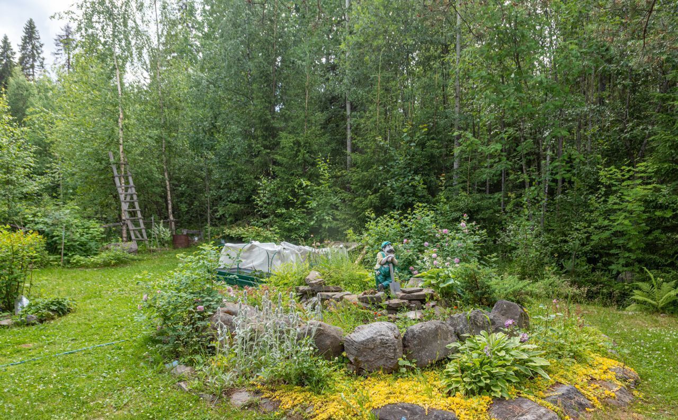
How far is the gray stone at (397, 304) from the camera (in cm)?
424.6
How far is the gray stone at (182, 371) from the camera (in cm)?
352.5
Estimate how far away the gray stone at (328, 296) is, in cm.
494.3
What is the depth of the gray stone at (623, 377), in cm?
333.4
